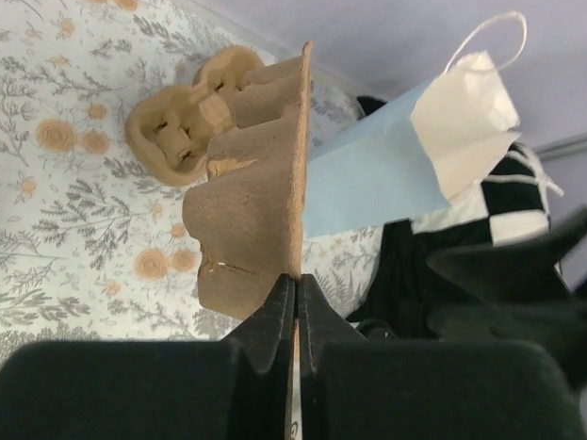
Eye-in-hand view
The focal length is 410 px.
The surface at 229,233 lies at roughly 15.8 centimeters from the camera.
Seen from the camera, the surface at 10,163 lies at a depth of 44.1 centimeters.
The camera sees the surface at 71,30 at a depth of 49.7 centimeters.
Seen from the camera, the surface at 265,319 lies at a depth of 9.8 centimeters.
The real-world distance between the surface at 71,30 and the surface at 390,172 is approximately 42.0 centimeters.
The depth of the surface at 11,225 is 43.2 centimeters.
